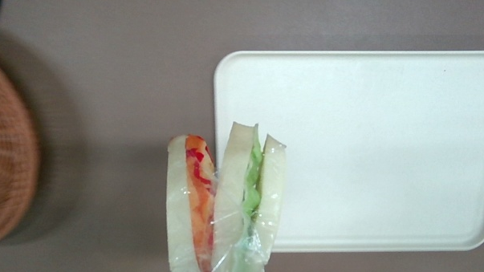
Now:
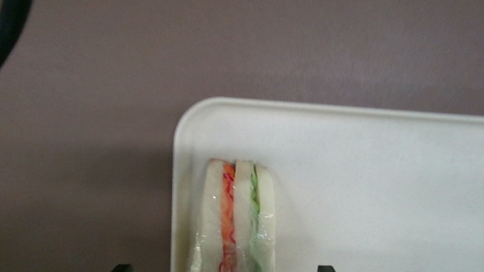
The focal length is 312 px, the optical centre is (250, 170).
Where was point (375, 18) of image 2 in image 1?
out of view
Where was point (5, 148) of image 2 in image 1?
[107, 95]
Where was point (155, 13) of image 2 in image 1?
[195, 0]
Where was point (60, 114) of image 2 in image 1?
[140, 70]
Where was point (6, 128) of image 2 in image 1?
[107, 82]
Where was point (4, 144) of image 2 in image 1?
[106, 92]
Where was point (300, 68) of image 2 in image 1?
[287, 29]
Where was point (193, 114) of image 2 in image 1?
[223, 63]
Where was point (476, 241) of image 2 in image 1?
[399, 129]
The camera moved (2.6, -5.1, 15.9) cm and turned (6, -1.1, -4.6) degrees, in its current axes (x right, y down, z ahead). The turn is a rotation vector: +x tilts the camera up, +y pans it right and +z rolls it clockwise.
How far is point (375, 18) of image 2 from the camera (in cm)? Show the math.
In image 1: out of view, so can't triangulate
Depth by eye ~ 21.9 cm
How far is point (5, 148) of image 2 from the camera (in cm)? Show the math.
In image 1: (107, 95)
Lens distortion: small
Corrected for the turn = (107, 95) rotated by (-6, 1.1, 4.6) degrees = (122, 119)
Disparity in x = 122 - 5 = 117 px
Pixels from centre = 122 - 250 = -128 px
Depth = (focal length * move right - pixels from centre * move ahead) / disparity = (312 * 2.6 - (-128) * 15.9) / 117 = (811.2 - (-2035.2)) / 117 = 2846.4 / 117 = 24.3 cm
